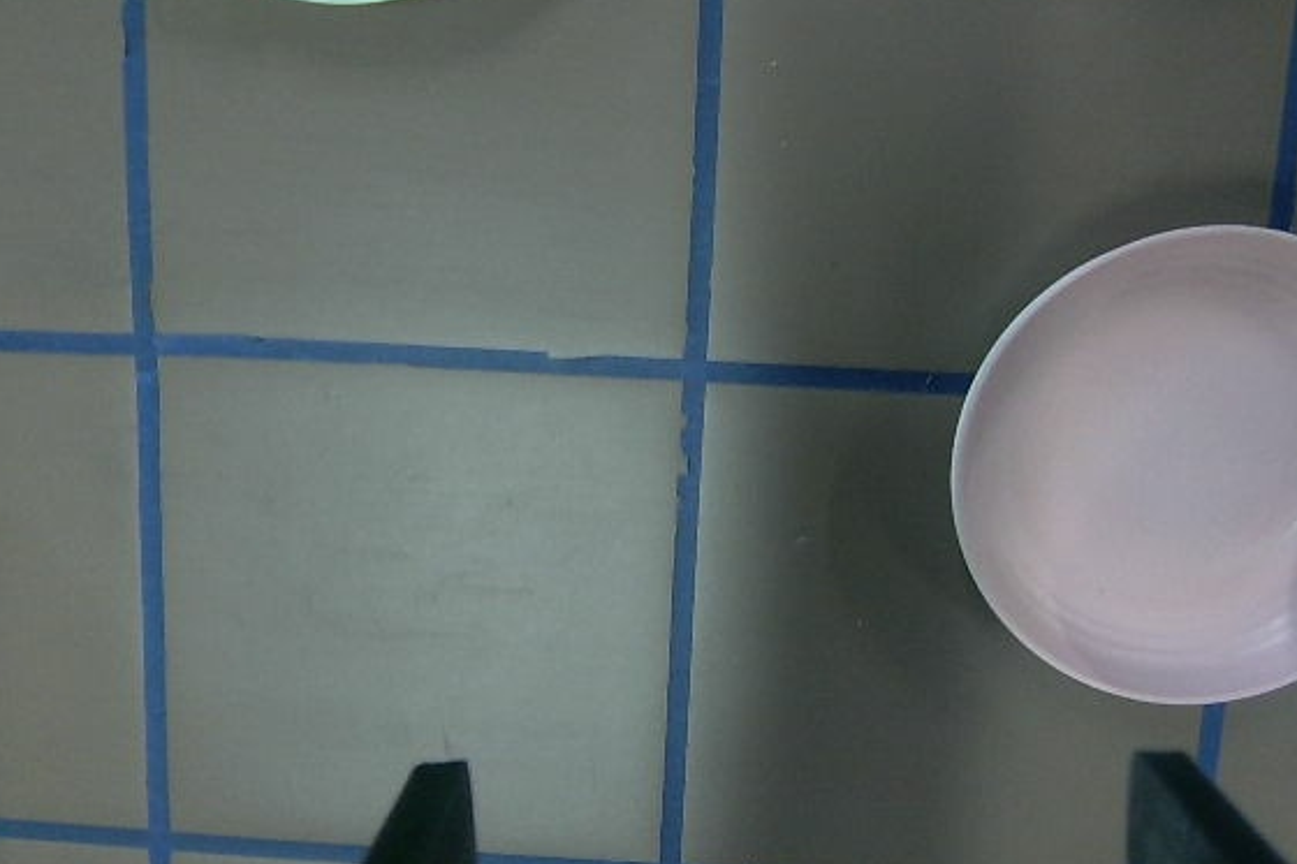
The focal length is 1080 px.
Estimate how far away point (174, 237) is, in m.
0.469
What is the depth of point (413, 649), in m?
0.506
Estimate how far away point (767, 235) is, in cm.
46.3
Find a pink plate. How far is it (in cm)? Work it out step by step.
Pixel: (1149, 415)
Opposite edges: (1130, 695), (1203, 228)
Apparent size = sqrt((1203 - 1130)**2 + (695 - 228)**2) = 473 px
Real size ~ 20.5 cm
Distance from the camera = focal length * real size / apparent size = 1080 * 20.5 / 473 = 46.8 cm
